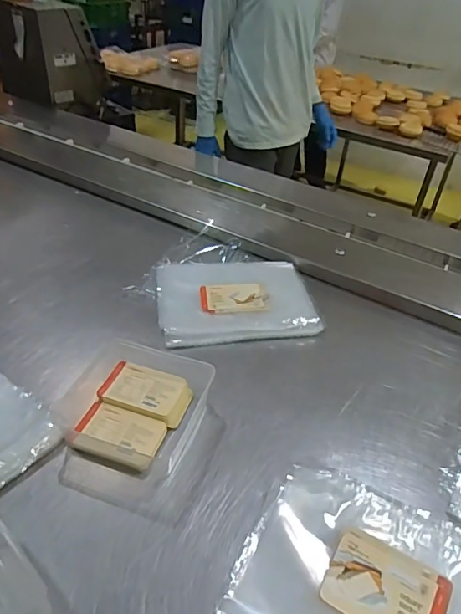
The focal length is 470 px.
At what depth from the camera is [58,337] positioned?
0.943m

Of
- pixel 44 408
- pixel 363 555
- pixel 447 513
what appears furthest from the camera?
pixel 44 408

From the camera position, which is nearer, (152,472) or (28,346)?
(152,472)

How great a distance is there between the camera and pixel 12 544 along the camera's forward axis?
59.9cm

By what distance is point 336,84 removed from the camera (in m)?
2.460

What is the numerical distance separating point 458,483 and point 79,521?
1.775 feet

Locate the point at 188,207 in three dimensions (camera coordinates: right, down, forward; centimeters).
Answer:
(-12.7, -30.1, 143.0)

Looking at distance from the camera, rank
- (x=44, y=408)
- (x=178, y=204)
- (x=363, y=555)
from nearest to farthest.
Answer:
(x=363, y=555), (x=44, y=408), (x=178, y=204)

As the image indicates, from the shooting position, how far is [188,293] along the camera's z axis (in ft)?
3.341

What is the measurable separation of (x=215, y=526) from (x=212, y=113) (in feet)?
4.791

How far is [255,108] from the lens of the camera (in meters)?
1.665

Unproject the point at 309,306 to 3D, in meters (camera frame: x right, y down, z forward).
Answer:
(0.168, -0.001, 0.998)

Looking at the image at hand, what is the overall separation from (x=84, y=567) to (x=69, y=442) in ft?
0.599

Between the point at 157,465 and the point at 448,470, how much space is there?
1.441ft

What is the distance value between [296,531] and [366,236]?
888 mm

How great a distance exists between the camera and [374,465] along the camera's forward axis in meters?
0.726

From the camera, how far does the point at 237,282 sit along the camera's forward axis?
1067mm

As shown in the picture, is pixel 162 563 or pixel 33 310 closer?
pixel 162 563

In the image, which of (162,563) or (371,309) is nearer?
(162,563)

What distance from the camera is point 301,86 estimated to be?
1662 mm

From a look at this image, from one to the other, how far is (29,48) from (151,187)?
873 mm

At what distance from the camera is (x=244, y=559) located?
59.8 centimetres

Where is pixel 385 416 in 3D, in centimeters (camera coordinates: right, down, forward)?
(26.6, 18.8, 81.1)
